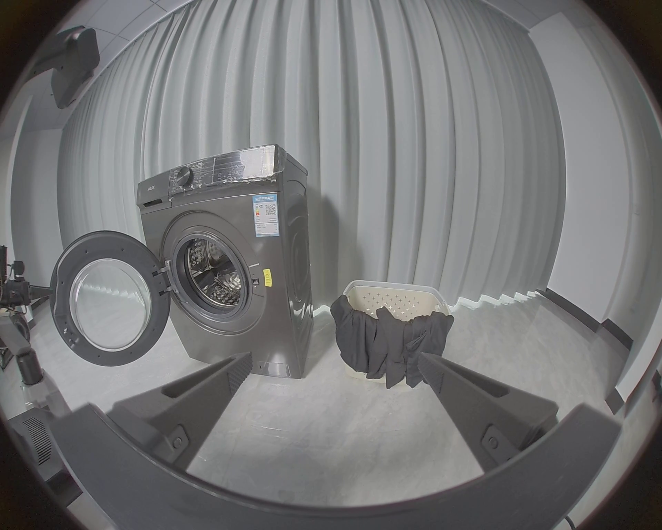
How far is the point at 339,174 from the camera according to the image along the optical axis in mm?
865

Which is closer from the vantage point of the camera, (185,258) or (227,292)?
(185,258)

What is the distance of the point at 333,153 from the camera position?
33.38 inches

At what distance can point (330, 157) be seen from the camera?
866 mm

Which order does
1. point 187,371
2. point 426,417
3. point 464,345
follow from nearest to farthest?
point 426,417, point 187,371, point 464,345

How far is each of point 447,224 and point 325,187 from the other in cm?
75.2

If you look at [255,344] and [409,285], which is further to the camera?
[409,285]

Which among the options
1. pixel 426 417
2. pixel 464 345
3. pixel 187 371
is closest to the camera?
pixel 426 417

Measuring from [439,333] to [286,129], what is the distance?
46.25 inches

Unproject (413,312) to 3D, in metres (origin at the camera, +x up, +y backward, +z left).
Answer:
(-0.220, -0.761, -0.374)

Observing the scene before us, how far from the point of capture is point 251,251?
486 millimetres

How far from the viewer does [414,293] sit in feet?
2.422

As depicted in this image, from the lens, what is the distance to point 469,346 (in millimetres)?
771

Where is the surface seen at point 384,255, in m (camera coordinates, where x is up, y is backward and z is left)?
(0.052, -1.029, -0.315)

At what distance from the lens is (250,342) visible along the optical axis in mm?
602

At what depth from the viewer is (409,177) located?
878mm

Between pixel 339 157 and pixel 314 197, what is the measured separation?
0.253 meters

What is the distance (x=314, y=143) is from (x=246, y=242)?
2.338 ft

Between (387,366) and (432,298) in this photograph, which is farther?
(432,298)

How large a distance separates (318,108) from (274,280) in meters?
0.970

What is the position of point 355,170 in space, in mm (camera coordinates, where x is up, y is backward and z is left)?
(522, -917, -134)

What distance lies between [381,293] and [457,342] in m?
0.564

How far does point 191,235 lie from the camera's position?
477mm
